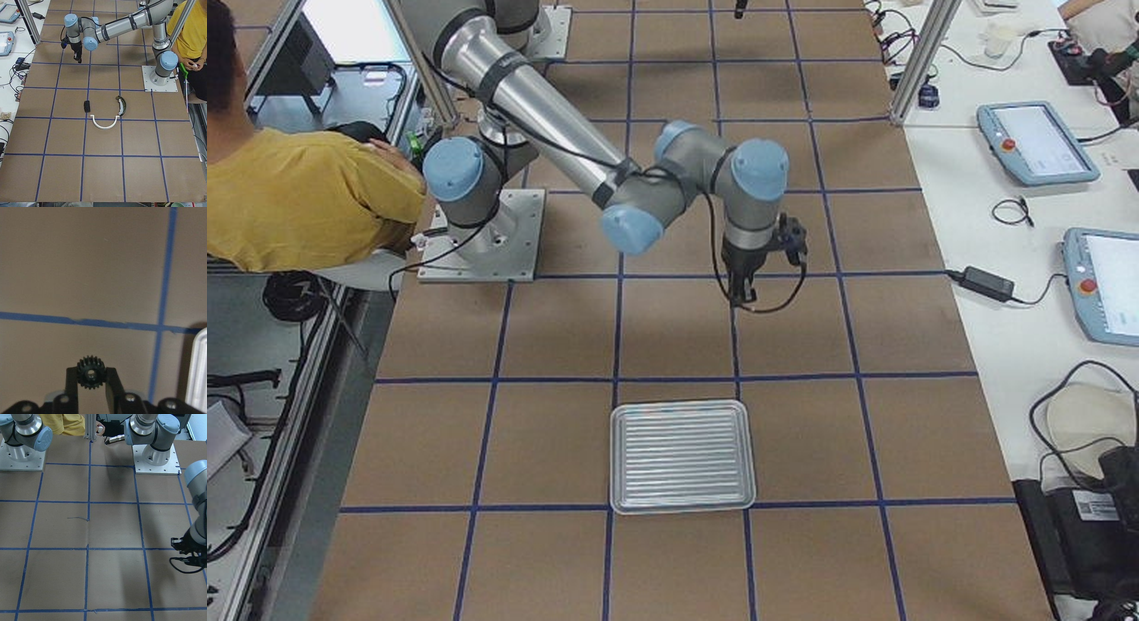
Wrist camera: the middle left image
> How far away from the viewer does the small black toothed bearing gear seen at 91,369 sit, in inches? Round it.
about 6 inches
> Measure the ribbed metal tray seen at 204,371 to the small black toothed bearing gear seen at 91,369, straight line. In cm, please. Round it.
about 27 centimetres
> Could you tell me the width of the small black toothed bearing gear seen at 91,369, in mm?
about 21 millimetres
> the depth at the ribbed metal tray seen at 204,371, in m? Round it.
about 0.33 metres
